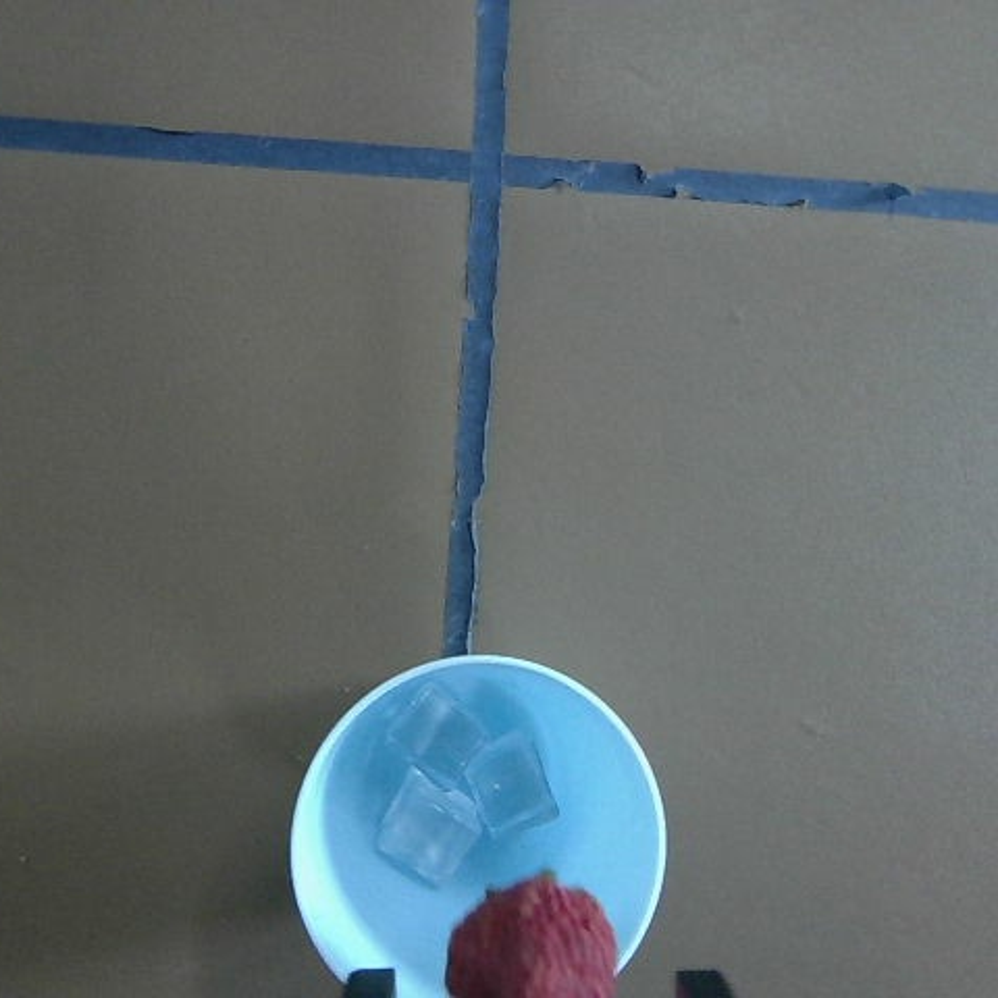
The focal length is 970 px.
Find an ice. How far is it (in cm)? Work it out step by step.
Location: (429, 830)
Edge pixels: (388, 807), (469, 850)
Apparent size = sqrt((469 - 388)**2 + (850 - 807)**2) = 92 px
True size ~ 2.5 cm
Distance = focal length * true size / apparent size = 970 * 2.5 / 92 = 26.4 cm
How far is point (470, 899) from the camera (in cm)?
25.5
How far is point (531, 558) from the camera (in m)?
0.288
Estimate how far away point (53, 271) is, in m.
0.286
